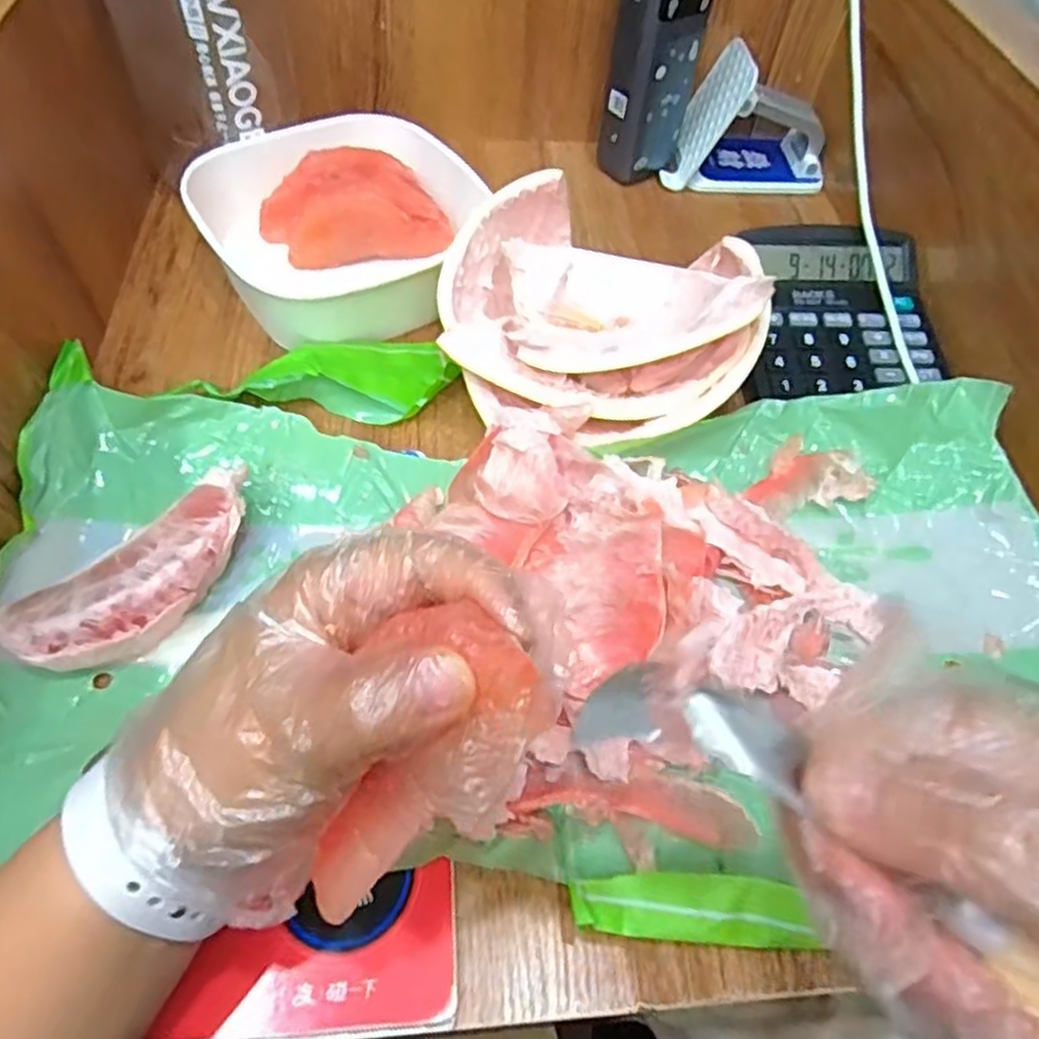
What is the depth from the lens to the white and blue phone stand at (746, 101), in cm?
54.8
